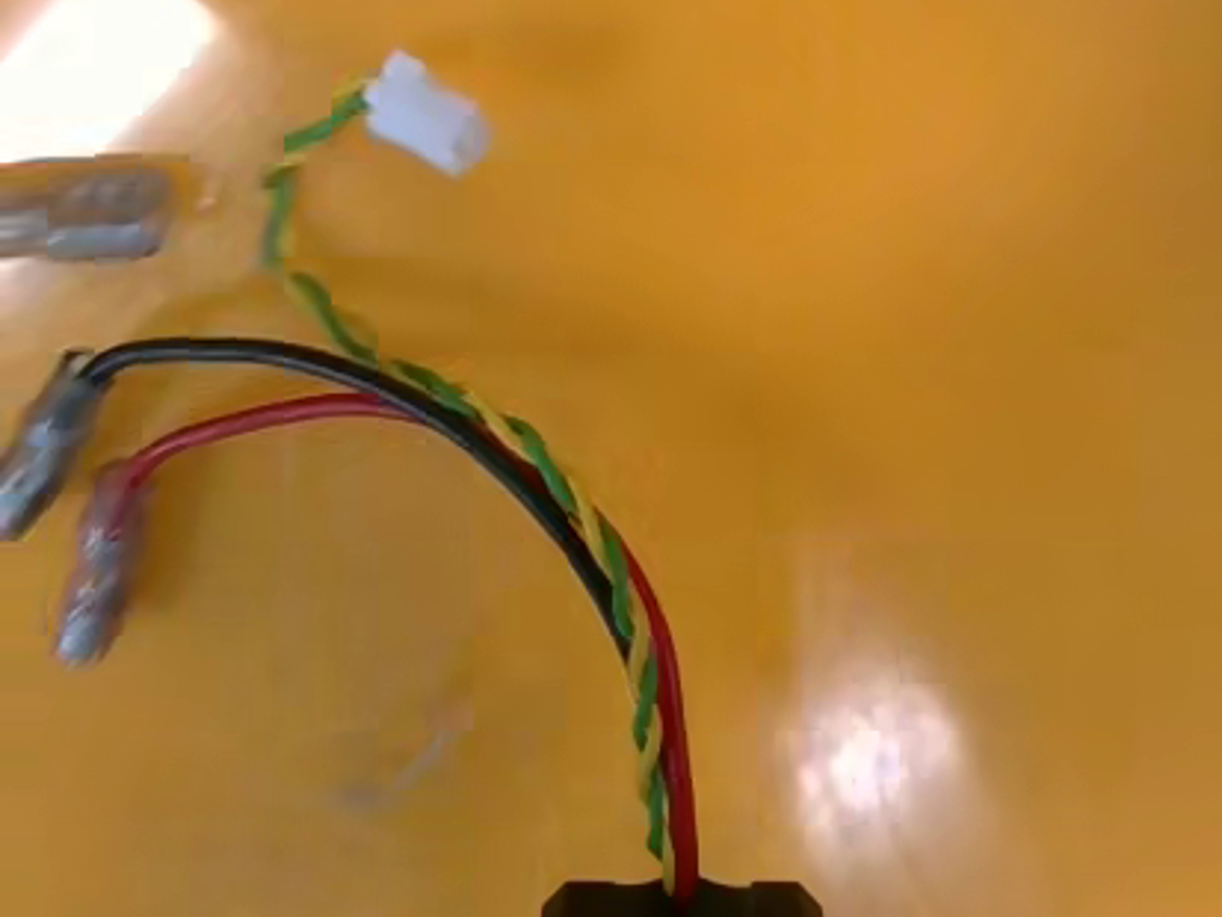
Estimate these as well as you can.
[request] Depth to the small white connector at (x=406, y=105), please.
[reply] 9.3 centimetres
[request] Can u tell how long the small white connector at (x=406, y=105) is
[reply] 1.0 centimetres
